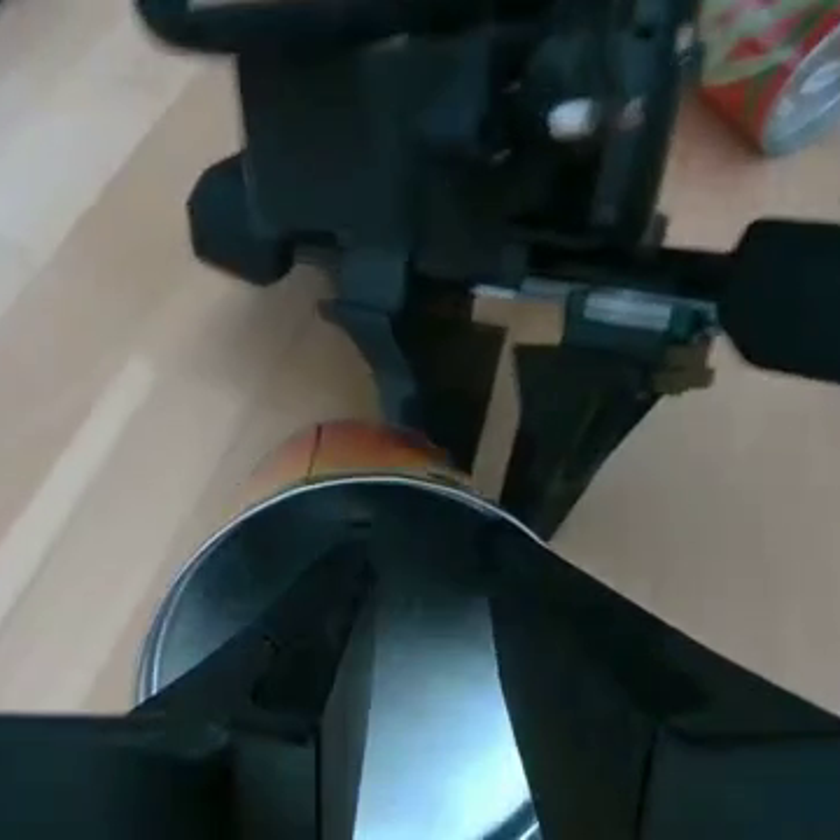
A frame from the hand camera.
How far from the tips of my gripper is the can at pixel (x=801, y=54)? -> 249 millimeters
